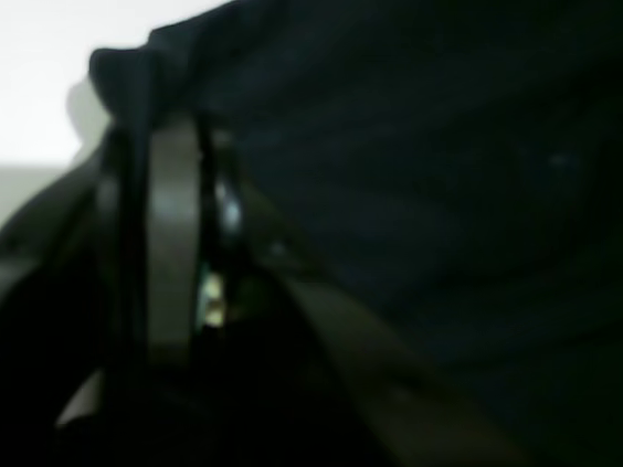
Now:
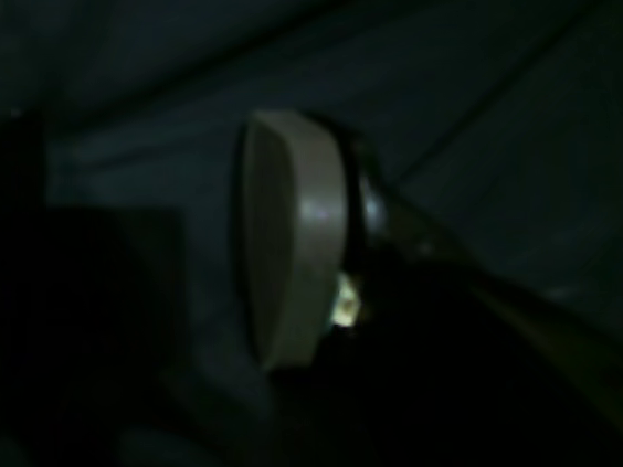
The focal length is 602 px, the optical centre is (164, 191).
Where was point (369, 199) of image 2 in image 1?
on the gripper
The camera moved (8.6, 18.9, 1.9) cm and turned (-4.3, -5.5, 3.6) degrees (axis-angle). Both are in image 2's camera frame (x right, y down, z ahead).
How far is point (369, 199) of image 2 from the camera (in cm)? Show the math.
Match in image 1: it moves with the camera, so can't triangulate
Depth: about 8.7 cm
